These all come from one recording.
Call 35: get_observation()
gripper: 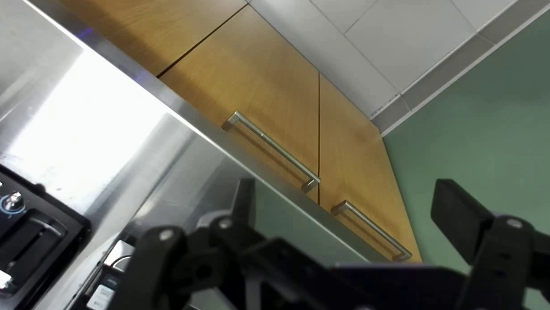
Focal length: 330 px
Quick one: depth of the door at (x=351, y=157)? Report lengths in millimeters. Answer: 811 mm.
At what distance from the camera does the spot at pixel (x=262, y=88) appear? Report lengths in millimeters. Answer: 691 mm.
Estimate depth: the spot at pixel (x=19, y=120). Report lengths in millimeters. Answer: 415 mm.
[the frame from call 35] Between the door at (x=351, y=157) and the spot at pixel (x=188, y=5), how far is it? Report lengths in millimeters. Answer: 504 mm.
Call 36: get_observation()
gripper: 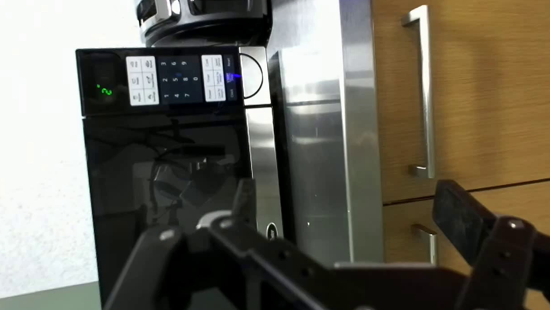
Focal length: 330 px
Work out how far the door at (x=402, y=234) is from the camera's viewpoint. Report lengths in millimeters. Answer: 360 mm.
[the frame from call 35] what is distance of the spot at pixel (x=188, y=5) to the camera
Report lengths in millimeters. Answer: 703 mm.
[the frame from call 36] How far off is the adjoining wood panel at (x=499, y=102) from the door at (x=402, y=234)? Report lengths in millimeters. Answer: 204 mm.
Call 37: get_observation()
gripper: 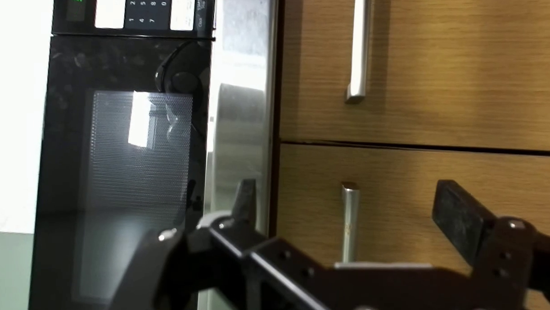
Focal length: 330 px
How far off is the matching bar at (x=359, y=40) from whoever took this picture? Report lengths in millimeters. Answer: 210 mm.
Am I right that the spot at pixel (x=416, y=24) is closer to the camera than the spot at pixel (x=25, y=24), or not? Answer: Yes.
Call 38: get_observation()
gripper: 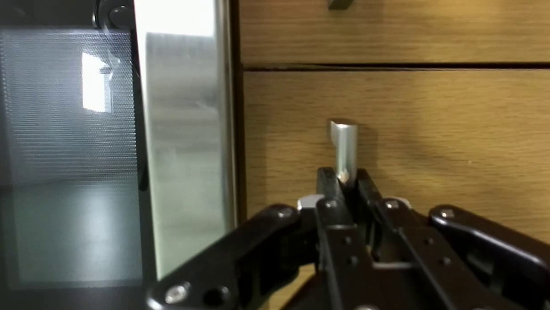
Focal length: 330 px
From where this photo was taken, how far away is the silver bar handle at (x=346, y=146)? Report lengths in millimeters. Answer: 154 mm.
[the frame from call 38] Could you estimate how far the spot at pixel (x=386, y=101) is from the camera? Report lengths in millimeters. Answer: 177 mm.
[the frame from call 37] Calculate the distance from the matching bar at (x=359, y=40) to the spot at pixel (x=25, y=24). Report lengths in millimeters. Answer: 830 mm.
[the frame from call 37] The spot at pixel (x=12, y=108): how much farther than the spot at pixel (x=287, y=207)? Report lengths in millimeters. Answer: 506 mm.
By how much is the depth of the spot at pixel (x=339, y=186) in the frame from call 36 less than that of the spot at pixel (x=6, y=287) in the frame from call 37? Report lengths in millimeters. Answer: 353 mm.
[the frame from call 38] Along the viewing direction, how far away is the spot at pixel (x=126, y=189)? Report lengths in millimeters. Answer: 350 mm.
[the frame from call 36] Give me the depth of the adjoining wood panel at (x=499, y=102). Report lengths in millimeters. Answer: 396 mm.
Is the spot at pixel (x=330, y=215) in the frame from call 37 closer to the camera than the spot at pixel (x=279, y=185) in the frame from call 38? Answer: No.
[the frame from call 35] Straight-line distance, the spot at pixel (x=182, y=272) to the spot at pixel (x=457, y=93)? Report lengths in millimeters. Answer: 1134 mm.
